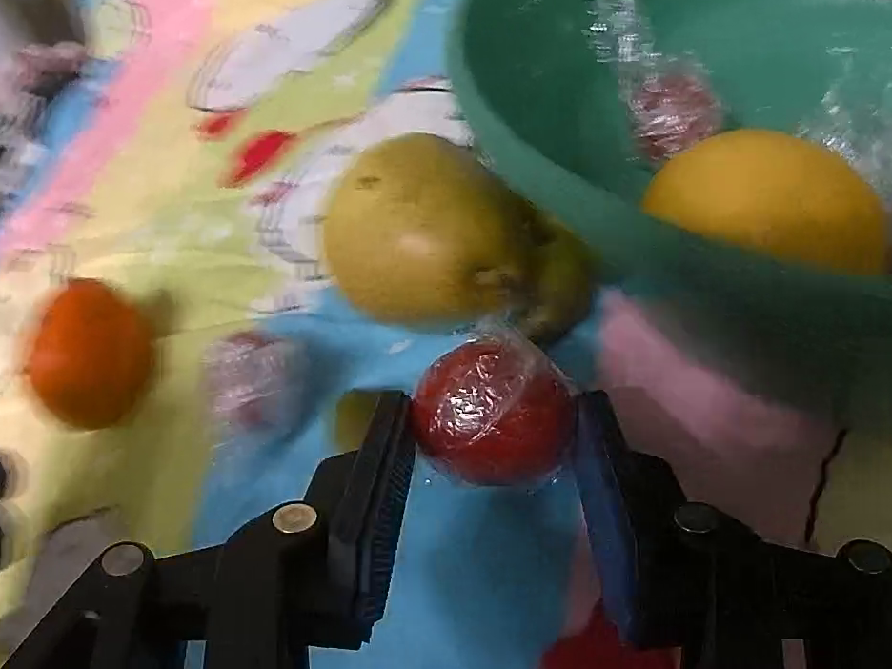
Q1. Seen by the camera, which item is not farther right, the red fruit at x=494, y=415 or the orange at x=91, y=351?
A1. The orange

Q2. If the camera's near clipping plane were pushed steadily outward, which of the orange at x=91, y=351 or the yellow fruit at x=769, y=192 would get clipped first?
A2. The yellow fruit

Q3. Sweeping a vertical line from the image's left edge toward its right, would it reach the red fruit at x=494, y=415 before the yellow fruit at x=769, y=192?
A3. Yes

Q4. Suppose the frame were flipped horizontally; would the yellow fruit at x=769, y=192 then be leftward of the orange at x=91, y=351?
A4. Yes

